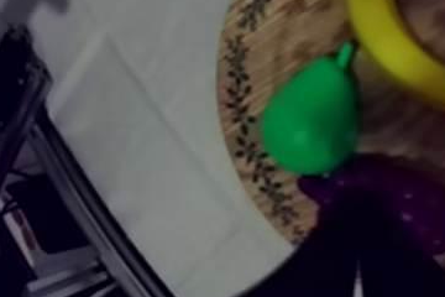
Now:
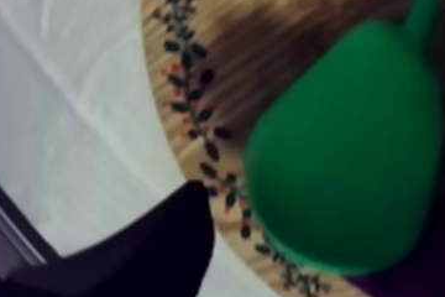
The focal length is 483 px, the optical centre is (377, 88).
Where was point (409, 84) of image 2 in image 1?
[336, 81]
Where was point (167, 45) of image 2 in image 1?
[229, 73]
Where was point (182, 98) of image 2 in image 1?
[232, 100]
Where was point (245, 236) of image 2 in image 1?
[254, 181]
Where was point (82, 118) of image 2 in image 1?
[166, 118]
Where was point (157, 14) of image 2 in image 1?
[226, 57]
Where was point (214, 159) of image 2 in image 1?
[245, 134]
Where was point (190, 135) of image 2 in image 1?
[234, 121]
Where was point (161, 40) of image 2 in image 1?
[226, 70]
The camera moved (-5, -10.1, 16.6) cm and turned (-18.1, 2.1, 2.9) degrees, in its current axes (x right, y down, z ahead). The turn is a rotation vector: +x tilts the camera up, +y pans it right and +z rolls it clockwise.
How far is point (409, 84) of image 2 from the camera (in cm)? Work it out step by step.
In image 1: (336, 81)
Lens distortion: small
Corrected for the turn = (336, 81) rotated by (18.1, -2.1, -2.9) degrees = (311, -75)
Disparity in y = -75 − 84 = -159 px
Pixels from centre = -75 − 88 = -163 px
Depth = (focal length × move down − pixels from centre × move ahead) ÷ disparity = (483 × (-10.1) − (-163) × 16.6) ÷ (-159) = (-4878.3 − (-2705.8)) ÷ (-159) = -2172.5 ÷ (-159) = 13.7 cm
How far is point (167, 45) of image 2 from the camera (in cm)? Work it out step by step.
In image 1: (229, 73)
Lens distortion: too large to triangulate
Depth by eye ≈ 17.4 cm
